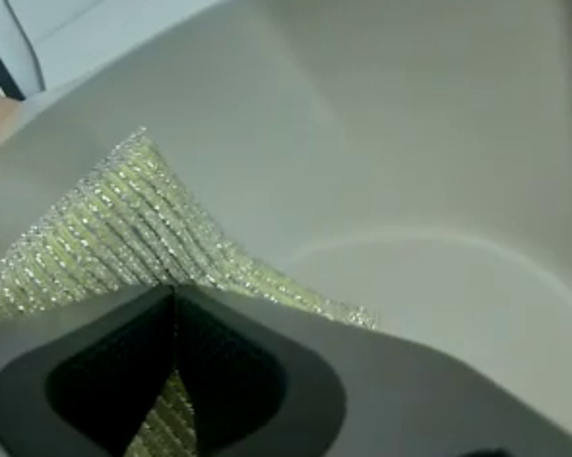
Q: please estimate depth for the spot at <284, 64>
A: 4.2 inches
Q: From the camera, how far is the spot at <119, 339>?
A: 3.0 inches
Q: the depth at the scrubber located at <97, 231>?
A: 4.1 inches
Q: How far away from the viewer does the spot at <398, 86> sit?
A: 4.4 inches
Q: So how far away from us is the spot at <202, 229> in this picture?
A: 4.7 inches
